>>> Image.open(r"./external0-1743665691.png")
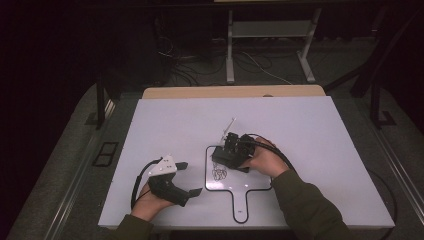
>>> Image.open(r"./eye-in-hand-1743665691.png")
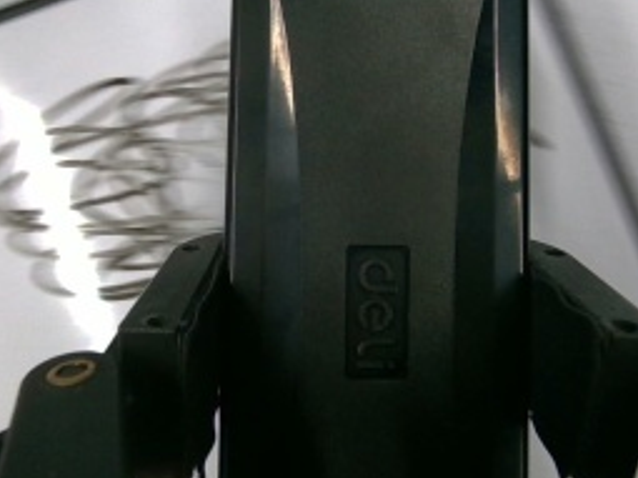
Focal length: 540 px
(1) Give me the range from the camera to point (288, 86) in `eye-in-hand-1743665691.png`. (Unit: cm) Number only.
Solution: 7.8
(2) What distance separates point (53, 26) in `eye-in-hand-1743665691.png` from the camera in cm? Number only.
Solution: 11.3
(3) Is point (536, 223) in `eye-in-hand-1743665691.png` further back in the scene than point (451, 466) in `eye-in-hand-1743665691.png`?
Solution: yes
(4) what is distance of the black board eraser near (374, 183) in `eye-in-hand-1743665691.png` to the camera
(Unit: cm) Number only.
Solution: 7.8
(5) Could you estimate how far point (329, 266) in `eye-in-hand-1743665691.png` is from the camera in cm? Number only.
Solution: 7.7
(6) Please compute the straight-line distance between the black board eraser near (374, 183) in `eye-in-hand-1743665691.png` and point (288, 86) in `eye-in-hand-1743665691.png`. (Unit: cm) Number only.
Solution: 1.9
